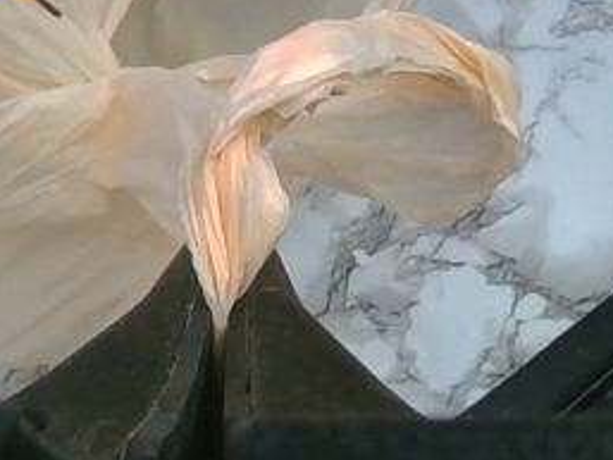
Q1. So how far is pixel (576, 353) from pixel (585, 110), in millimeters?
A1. 116 millimeters.

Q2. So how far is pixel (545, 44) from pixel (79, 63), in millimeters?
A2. 313 millimeters.

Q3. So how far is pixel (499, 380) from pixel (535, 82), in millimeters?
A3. 142 millimeters.

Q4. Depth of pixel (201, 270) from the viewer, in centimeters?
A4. 11.4 centimeters.

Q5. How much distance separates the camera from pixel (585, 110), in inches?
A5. 17.5 inches.

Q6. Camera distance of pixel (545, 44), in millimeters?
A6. 445 millimeters.

